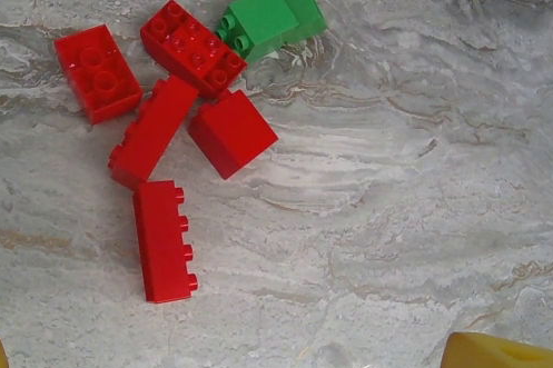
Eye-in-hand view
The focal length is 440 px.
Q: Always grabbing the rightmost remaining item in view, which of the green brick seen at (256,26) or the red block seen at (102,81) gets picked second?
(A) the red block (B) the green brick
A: A
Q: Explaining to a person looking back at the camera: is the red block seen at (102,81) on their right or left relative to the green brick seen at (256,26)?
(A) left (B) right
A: B
